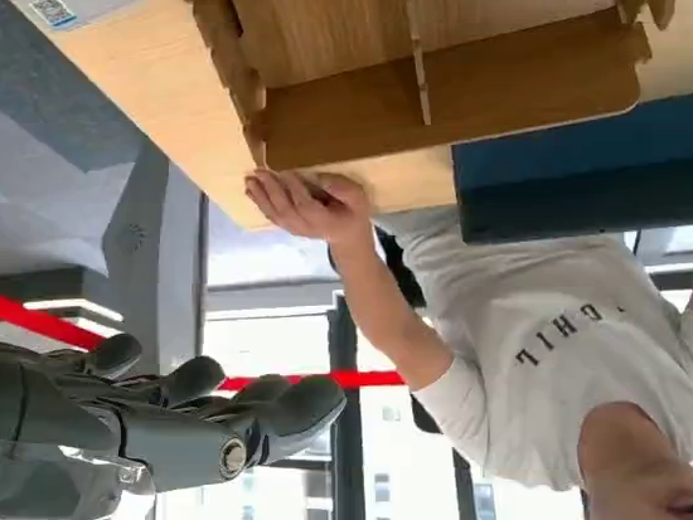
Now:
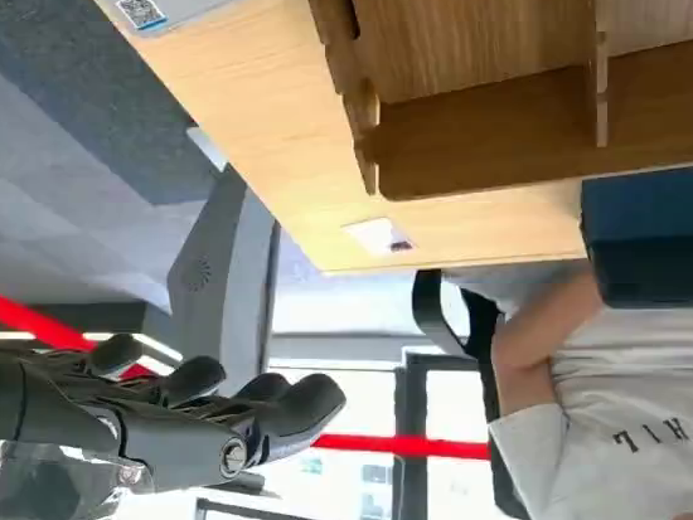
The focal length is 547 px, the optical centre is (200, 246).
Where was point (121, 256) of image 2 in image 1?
[55, 223]
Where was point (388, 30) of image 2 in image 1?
[266, 29]
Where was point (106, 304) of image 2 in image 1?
[44, 272]
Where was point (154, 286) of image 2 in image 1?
[90, 250]
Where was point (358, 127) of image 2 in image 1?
[245, 112]
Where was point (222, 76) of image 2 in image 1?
[133, 61]
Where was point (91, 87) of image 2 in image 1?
[8, 55]
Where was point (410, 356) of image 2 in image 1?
[339, 299]
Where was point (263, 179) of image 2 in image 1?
[180, 149]
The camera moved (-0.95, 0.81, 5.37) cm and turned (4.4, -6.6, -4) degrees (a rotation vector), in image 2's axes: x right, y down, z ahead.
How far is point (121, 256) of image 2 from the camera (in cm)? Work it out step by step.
In image 1: (55, 223)
Lens distortion: small
Corrected for the turn = (55, 223) rotated by (-4.4, 6.6, 4) degrees = (121, 257)
Disparity in y = 257 − 256 = 1 px, too small to triangulate
Estimated depth ≈ 276.4 cm
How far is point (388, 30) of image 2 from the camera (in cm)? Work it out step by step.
In image 1: (266, 29)
Lens distortion: small
Corrected for the turn = (266, 29) rotated by (-4.4, 6.6, 4) degrees = (342, 79)
Disparity in y = 79 − 30 = 49 px
Pixels from centre = 79 − 246 = -167 px
Depth = (focal length × move down − pixels from centre × move ahead) / disparity = (547 × 0.81 − (-167) × 5.37) / 49 = (443.07 − (-896.79)) / 49 = 1339.86 / 49 = 27.3 cm
